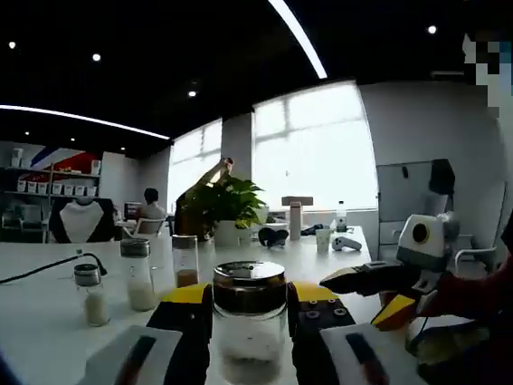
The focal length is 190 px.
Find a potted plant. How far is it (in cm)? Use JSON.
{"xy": [222, 207], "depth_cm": 92.1}
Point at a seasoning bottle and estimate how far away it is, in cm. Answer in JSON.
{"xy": [135, 250], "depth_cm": 25.0}
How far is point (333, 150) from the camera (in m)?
2.174
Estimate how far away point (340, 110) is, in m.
2.101
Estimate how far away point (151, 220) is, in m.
2.256
